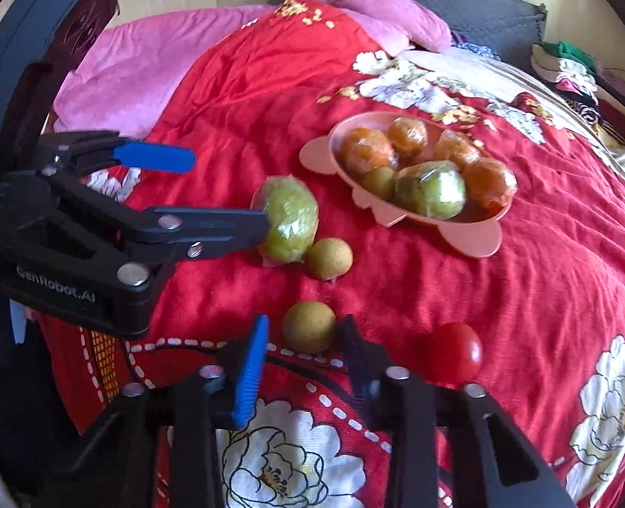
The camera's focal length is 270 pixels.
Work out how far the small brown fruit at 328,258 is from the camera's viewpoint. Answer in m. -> It's 0.140 m away.
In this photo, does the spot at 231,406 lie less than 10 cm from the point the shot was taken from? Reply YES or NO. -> YES
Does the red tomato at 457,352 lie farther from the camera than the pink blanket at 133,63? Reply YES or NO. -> NO
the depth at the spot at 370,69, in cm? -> Estimated at 39.5 cm.
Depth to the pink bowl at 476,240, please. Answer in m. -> 0.138 m or so.
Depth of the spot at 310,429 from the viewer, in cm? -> I'd say 9.7 cm.
